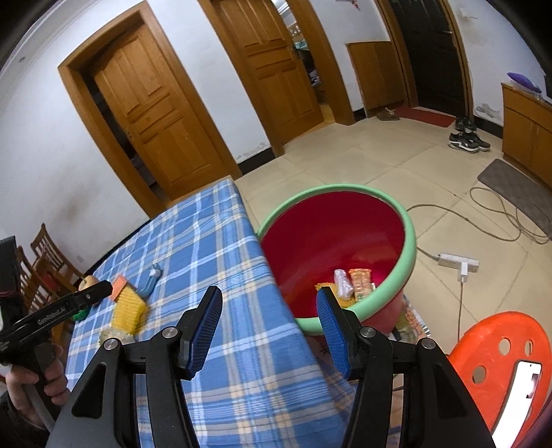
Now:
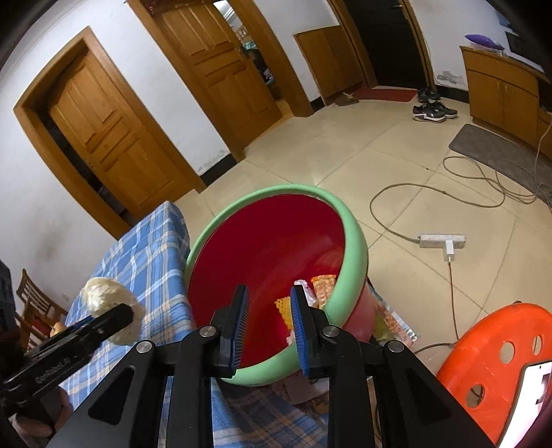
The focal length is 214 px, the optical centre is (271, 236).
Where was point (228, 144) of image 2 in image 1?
[270, 138]
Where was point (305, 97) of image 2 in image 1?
[349, 106]
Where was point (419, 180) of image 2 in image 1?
[445, 204]
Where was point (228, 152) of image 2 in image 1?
[269, 145]
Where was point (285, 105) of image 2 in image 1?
[328, 110]
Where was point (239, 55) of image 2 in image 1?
[291, 54]
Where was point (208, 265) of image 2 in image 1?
[274, 240]
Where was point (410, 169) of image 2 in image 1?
[439, 192]
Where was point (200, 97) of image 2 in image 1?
[249, 88]
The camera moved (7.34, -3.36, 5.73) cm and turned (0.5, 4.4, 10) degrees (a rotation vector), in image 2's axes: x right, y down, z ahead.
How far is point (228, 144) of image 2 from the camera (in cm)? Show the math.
In image 1: (270, 138)
Lens distortion: too large to triangulate
Depth ≈ 175.1 cm
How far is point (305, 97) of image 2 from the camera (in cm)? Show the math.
In image 1: (349, 106)
Lens distortion: too large to triangulate
Depth ≈ 184.4 cm
